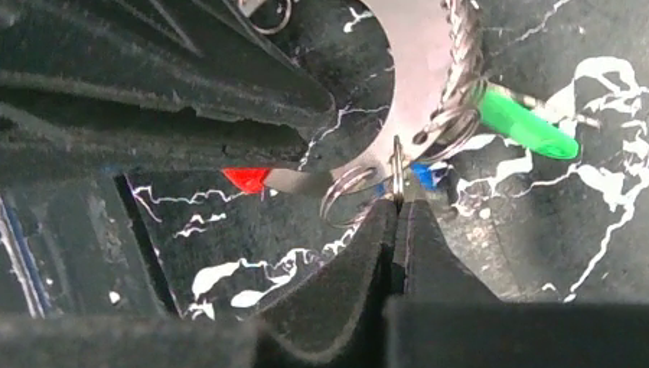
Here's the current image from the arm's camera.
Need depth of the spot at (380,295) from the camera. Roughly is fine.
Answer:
approximately 10 cm
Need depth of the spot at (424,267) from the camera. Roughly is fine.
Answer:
approximately 10 cm
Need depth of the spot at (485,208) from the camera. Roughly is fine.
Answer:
approximately 23 cm
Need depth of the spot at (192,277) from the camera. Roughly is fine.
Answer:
approximately 29 cm
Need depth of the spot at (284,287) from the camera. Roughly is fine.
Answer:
approximately 27 cm
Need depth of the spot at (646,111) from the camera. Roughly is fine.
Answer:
approximately 20 cm
